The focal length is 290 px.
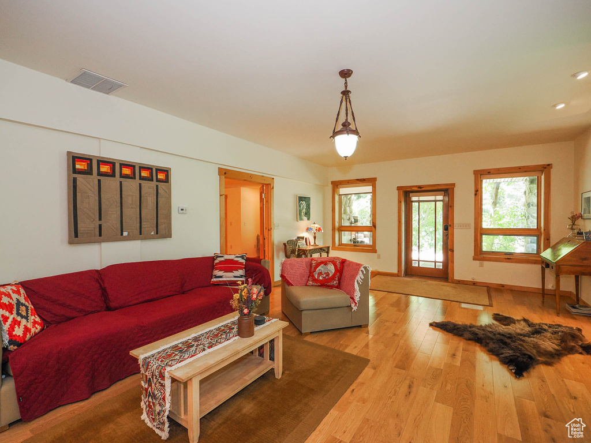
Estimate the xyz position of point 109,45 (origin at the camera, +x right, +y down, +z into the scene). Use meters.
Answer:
(-1.44, -1.36, 2.22)

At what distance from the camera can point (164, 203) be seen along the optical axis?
12.2 feet

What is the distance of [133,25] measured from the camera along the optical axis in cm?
198

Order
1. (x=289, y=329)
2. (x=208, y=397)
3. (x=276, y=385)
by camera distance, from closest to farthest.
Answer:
(x=208, y=397) → (x=276, y=385) → (x=289, y=329)

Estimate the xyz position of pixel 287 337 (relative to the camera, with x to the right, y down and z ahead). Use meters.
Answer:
(-0.09, 1.34, 3.32)

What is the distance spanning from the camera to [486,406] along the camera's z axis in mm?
2096

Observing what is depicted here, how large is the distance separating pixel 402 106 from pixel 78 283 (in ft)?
12.8

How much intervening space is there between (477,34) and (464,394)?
2705 millimetres

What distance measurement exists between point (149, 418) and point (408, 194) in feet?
20.5

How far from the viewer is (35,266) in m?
2.68

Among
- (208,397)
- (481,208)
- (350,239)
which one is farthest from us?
(350,239)

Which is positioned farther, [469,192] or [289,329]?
[469,192]

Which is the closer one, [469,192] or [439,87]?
[439,87]

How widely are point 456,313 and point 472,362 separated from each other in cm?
147

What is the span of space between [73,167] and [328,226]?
18.3ft

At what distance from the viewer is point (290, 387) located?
7.67 feet

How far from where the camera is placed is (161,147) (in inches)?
144

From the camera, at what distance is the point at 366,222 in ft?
23.1

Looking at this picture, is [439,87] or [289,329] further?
[289,329]

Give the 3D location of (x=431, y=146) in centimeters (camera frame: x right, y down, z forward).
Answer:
(251, -139, 526)

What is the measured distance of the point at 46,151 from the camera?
2746 mm

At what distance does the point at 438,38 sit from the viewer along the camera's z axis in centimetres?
212

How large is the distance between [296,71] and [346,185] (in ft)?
16.1
